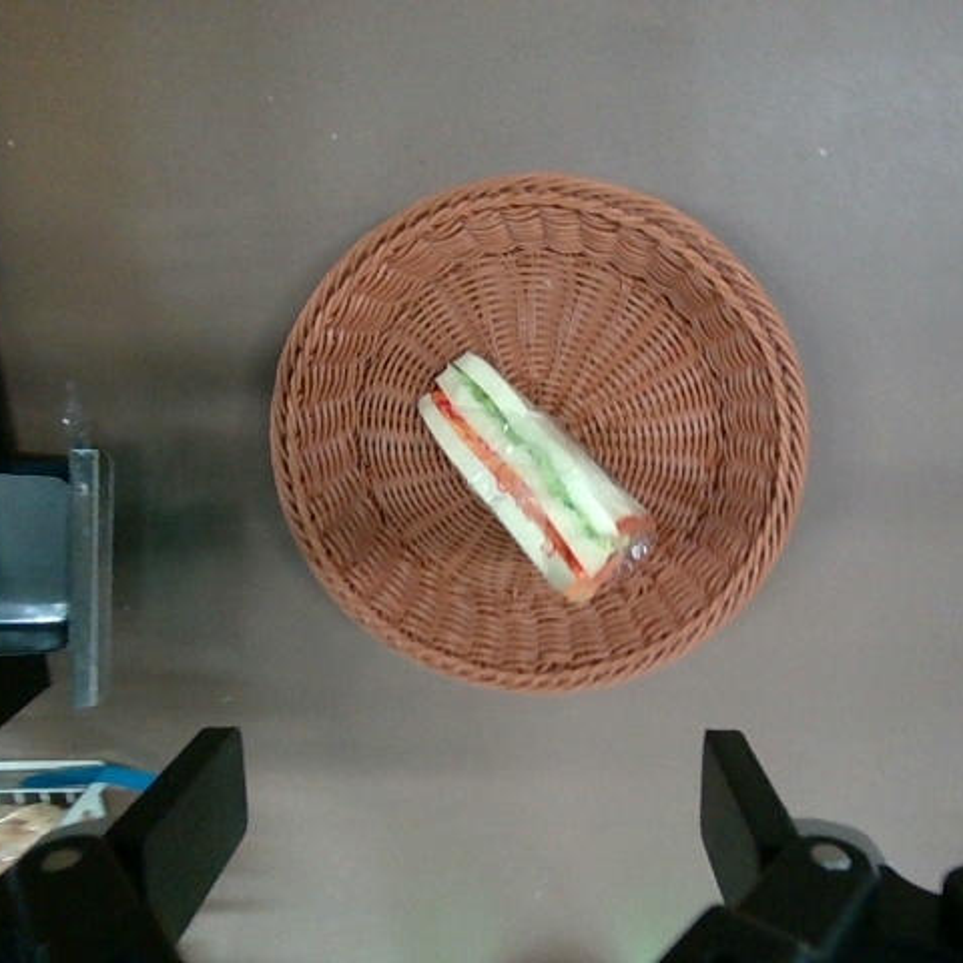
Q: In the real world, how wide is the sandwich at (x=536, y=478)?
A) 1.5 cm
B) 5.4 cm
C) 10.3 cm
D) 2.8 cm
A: B) 5.4 cm
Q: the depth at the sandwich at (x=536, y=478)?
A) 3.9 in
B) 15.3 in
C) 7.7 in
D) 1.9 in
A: B) 15.3 in
